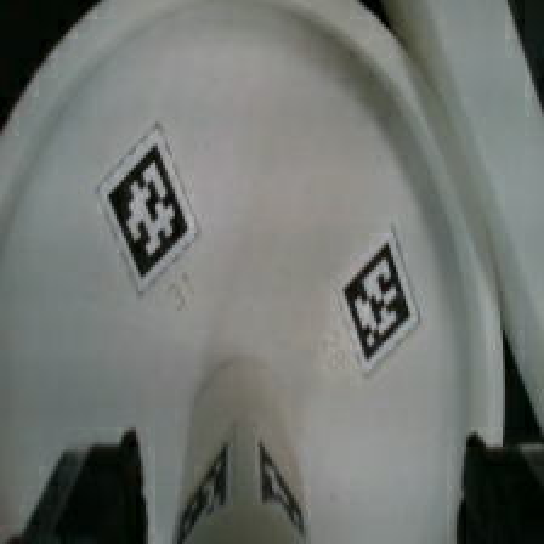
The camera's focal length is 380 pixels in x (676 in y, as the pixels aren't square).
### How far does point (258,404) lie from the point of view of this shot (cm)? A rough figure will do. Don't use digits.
Thirteen centimetres.

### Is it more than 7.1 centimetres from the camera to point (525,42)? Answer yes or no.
Yes.

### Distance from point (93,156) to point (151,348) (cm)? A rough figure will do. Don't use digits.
Four centimetres.

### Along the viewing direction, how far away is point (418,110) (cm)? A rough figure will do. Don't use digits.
Thirteen centimetres.

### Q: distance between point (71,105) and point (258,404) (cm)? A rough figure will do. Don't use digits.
Eight centimetres.

